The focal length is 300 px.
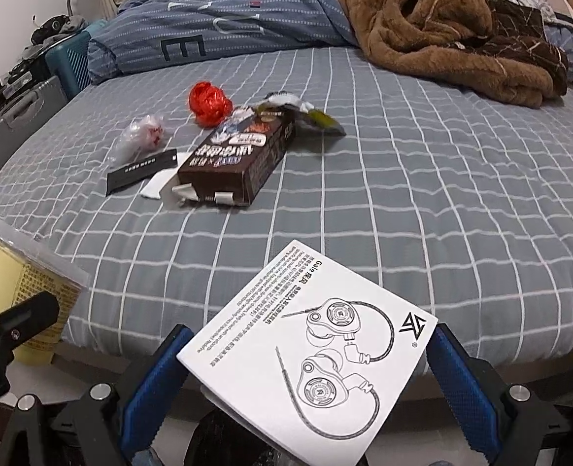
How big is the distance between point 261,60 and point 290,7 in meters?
0.20

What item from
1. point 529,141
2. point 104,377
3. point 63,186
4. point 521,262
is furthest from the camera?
point 104,377

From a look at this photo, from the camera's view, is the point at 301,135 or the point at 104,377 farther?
the point at 104,377

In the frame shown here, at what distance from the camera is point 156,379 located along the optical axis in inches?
3.15

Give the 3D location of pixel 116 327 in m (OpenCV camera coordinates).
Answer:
(-0.174, 0.092, 0.261)

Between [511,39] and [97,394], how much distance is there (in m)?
0.92

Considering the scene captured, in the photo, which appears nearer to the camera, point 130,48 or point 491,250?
point 491,250

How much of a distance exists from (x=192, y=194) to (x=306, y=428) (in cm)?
29.5

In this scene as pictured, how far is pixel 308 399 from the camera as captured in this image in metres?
0.09

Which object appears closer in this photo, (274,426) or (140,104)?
(274,426)

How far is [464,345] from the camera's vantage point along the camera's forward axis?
218 mm

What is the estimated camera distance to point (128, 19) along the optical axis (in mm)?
777

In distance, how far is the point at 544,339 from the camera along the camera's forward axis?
0.653ft

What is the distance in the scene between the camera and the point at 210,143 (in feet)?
1.15

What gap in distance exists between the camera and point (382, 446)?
21.24 inches

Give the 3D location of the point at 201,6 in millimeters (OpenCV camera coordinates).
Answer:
(-290, -729, 753)

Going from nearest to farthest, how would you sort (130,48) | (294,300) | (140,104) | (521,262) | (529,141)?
(294,300)
(521,262)
(529,141)
(140,104)
(130,48)

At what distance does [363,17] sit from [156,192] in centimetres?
72.2

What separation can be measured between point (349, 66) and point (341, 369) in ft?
2.52

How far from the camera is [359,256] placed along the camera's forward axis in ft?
0.86

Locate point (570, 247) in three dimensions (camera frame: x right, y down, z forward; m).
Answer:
(0.326, 0.012, 0.235)

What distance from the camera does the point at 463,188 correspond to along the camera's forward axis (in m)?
0.32

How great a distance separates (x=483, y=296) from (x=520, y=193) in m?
0.19
